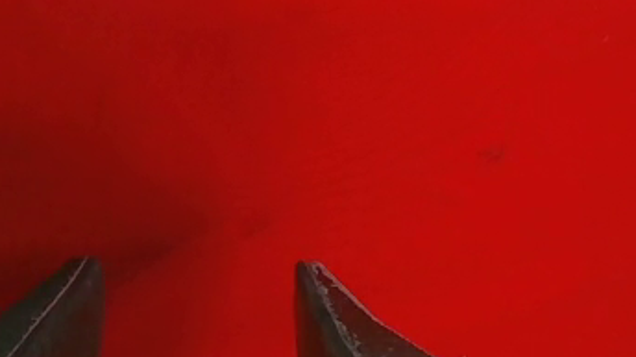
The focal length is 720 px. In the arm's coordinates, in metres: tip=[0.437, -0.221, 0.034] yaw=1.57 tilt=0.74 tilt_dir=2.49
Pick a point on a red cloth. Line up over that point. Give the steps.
Red cloth: pixel (546, 171)
Going straight down, the gripper lands at: (162, 245)
Gap right in the image ≈ 0.130 m
Gap up in the image ≈ -0.001 m
Image right, in the arm's axes = (cos(yaw), sin(yaw)) = (cos(1.57), sin(1.57)) = (0.001, 1.000)
Image up, in the arm's axes = (-sin(yaw), cos(yaw)) = (-1.000, 0.001)
Move = gap right × image right + gap up × image up = 0.130 × (0.001, 1.000) + (-0.001) × (-1.000, 0.001) = (0.001, 0.130) m
New position = tip + move = (0.437, -0.221) + (0.001, 0.130) = (0.438, -0.091) m
Length of the move = √(0.001² + 0.130²) = 0.130 m
Lined up already (within 0.02 m)? 0.130 ≥ 0.02, so no
